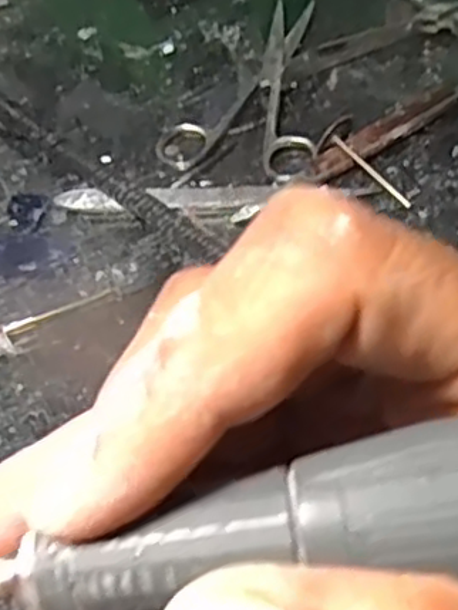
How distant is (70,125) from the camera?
0.399 m

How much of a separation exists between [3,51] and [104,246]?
16.5 centimetres

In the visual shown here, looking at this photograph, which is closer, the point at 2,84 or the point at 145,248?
the point at 145,248

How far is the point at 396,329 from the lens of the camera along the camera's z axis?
100 millimetres

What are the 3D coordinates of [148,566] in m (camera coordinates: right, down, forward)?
(-0.010, 0.033, 0.099)

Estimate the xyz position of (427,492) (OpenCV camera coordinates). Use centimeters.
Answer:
(2.5, 2.4, 9.7)

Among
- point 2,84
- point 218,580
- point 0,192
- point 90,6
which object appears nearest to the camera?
point 218,580

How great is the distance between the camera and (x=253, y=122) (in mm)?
384

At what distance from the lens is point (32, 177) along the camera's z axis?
1.232 feet

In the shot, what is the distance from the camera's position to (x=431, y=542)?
0.308 ft

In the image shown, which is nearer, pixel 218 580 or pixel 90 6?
pixel 218 580

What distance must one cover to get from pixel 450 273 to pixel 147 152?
0.289m

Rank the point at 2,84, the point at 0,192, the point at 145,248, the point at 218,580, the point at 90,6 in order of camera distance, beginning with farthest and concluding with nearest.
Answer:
the point at 90,6, the point at 2,84, the point at 0,192, the point at 145,248, the point at 218,580

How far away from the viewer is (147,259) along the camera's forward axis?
1.091 ft

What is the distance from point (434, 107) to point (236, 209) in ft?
0.354

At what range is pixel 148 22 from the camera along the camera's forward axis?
1.492ft

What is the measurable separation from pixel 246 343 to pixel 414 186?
0.885 ft

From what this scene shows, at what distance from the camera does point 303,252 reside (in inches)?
3.78

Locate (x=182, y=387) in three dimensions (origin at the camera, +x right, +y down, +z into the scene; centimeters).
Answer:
(-0.5, 1.0, 9.5)

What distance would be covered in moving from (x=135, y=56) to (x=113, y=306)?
0.559 feet

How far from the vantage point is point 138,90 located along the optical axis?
1.359 feet

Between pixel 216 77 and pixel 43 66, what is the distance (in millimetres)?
89
